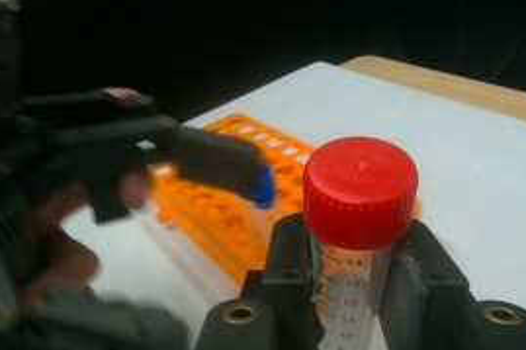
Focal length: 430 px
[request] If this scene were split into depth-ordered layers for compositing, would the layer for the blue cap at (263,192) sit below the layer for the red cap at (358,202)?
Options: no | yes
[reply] yes
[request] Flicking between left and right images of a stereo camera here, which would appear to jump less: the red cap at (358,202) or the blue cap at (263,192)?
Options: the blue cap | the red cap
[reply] the blue cap
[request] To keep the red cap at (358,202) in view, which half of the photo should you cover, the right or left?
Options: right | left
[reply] left
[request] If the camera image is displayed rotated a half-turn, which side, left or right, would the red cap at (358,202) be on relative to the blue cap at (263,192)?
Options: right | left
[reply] left
